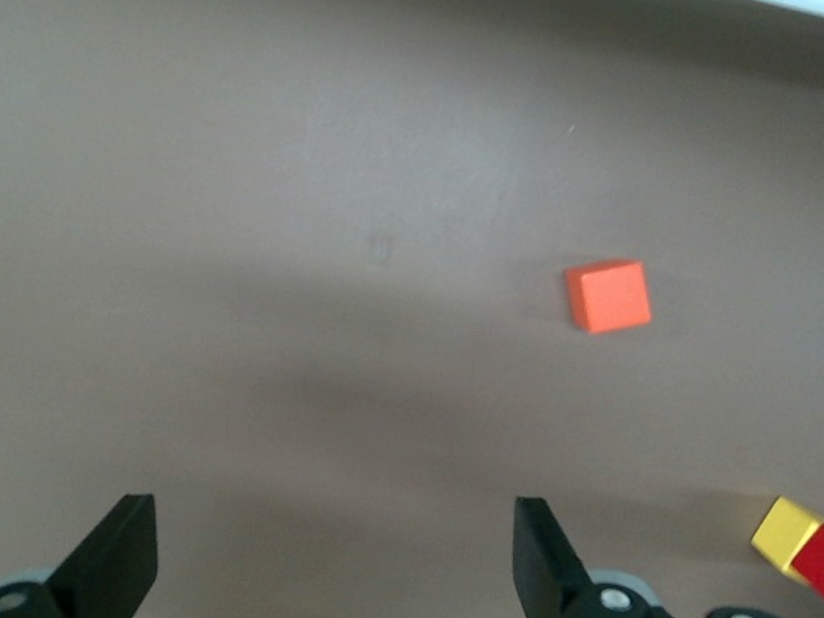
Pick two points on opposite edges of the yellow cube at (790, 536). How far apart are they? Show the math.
True span ≈ 5.5 cm
Endpoints: (776, 566), (805, 509)
Apparent span = √((805 - 776)² + (566 - 509)²) = 64 px
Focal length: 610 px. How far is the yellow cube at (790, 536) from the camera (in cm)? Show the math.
Depth = focal length × true span / apparent span = 610 × 5.5 / 64 = 52.4 cm
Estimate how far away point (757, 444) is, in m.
0.540
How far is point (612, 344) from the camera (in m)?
0.536
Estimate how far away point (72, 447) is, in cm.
56.7
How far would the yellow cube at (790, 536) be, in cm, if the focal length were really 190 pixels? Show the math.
Depth = focal length × true span / apparent span = 190 × 5.5 / 64 = 16.3 cm
